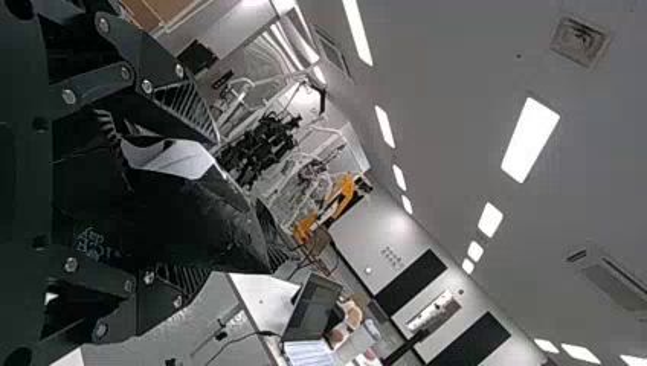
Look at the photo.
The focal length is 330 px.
Is the packet seen at (191,221) nearer than 0.28 m to the camera or not?
Answer: Yes.
Say how far the point at (160,288) is from the packet seen at (191,221). Give it in meters. Tell me briefly.
Answer: That's roughly 0.03 m.
Are the camera and the point at (339,255) separated by more than 20 m?
Answer: No.
Checking: how far is the point at (621,220) from my camera right now, in meters? Tell me briefly.
Answer: 2.64 m.
Is the point at (627,252) farther from the camera than the point at (160,288), or is it the other way around? Tell me briefly.
Answer: The farther one is the point at (627,252).
Estimate how far from the lens the point at (563,66) is. Give it in meters. Tell me briefly.
Answer: Approximately 2.15 m.
From the camera's point of view, which is nearer: the point at (576,197) or the point at (457,313)? Tell me briefly.
Answer: It looks like the point at (576,197) is nearer.
